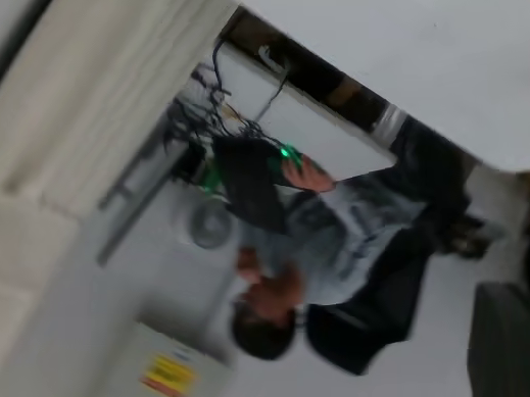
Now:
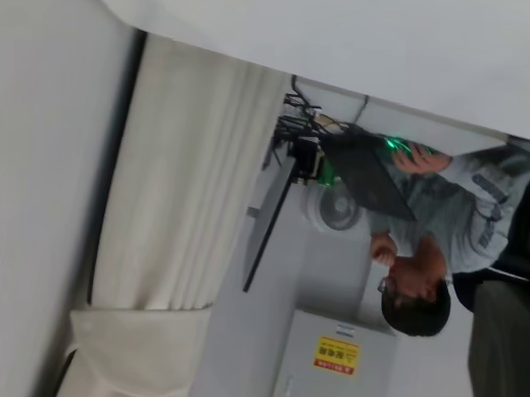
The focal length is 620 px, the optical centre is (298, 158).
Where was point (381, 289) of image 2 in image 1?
[238, 303]
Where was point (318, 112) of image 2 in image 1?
[225, 100]
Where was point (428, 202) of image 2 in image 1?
[301, 231]
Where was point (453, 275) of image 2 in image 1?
[306, 305]
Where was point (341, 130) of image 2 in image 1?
[239, 130]
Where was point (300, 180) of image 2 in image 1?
[180, 180]
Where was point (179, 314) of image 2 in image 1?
[49, 211]
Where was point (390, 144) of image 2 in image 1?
[283, 152]
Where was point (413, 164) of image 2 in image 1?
[300, 178]
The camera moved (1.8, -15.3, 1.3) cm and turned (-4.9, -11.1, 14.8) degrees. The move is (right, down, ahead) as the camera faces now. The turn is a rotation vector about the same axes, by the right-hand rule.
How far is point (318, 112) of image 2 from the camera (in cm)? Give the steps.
Same point in image 1: (225, 100)
Lens distortion: small
With the camera's turn undone = (225, 100) rotated by (4.9, 11.1, -14.8) degrees = (325, 52)
Parallax in y = 52 - 112 = -60 px
Pixels from centre = 52 - 158 = -106 px
Depth = (focal length * move down - pixels from centre * move ahead) / parallax = (620 * (-15.3) - (-106) * 1.3) / (-60) = (-9486 - (-137.8)) / (-60) = -9348.2 / (-60) = 155.8 cm
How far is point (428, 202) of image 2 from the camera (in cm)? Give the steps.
Same point in image 1: (301, 231)
Lens distortion: small
With the camera's turn undone = (301, 231) rotated by (4.9, 11.1, -14.8) degrees = (433, 160)
Parallax in y = 160 - 202 = -42 px
Pixels from centre = 160 - 158 = 2 px
Depth = (focal length * move down - pixels from centre * move ahead) / parallax = (620 * (-15.3) - 2 * 1.3) / (-42) = (-9486 - 2.6) / (-42) = -9488.6 / (-42) = 225.9 cm
